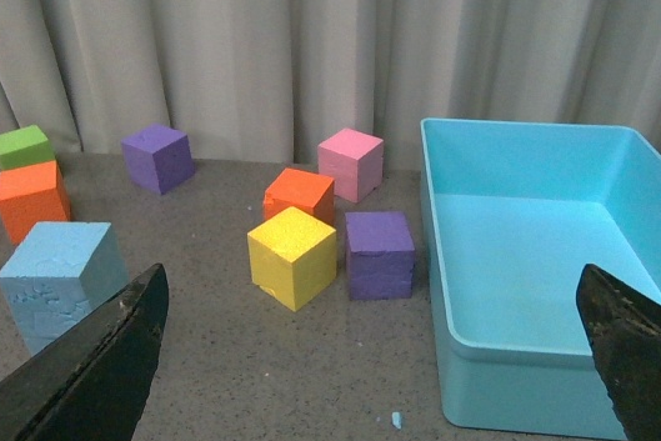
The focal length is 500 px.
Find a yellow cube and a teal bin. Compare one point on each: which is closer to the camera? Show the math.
Yellow cube: at (291, 247), depth: about 44.0 cm
Teal bin: at (527, 203), depth: about 60.8 cm
Compare the depths: 44.0 < 60.8
Closer to the camera: yellow cube
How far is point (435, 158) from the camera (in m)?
0.601
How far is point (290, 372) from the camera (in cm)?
40.0
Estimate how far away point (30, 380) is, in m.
0.067
